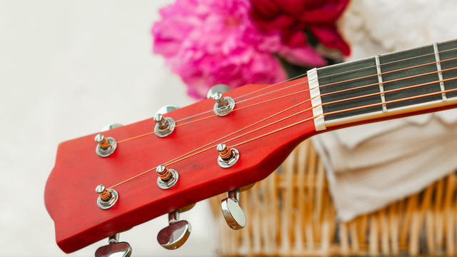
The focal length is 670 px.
Q1. The surface at [183, 26] vs the chrome hardware seen at [233, 210]: is the first one farther from the camera?
Options: Yes | No
A1. Yes

Q2. Find the distance between the red headstock seen at [158, 150] and the camera.
Options: 711 millimeters | 453 millimeters | 1115 millimeters
A2. 453 millimeters

Q3. Quick one: depth of the tuning machine head seen at [174, 232]?
Options: 922 millimeters | 429 millimeters
A3. 429 millimeters

Q4. What's the range from the camera to the surface at [161, 126]?
Options: 456 millimeters | 305 millimeters
A4. 456 millimeters

Q5. What's the z-distance of the surface at [151, 165] from the camera?
Options: 265 millimeters | 450 millimeters
A5. 450 millimeters

Q6. From where this photo was taken, how far away is the surface at [245, 175]?
Options: 427 millimeters | 824 millimeters
A6. 427 millimeters

Q7. How long would a straight line from the surface at [245, 175] to the chrome hardware seen at [233, 210] be?
Options: 39 millimeters | 25 millimeters
A7. 25 millimeters

Q8. distance the tuning machine head seen at [174, 232] and the red headstock seen at [158, 150]
Options: 58 millimeters | 33 millimeters | 19 millimeters
A8. 58 millimeters

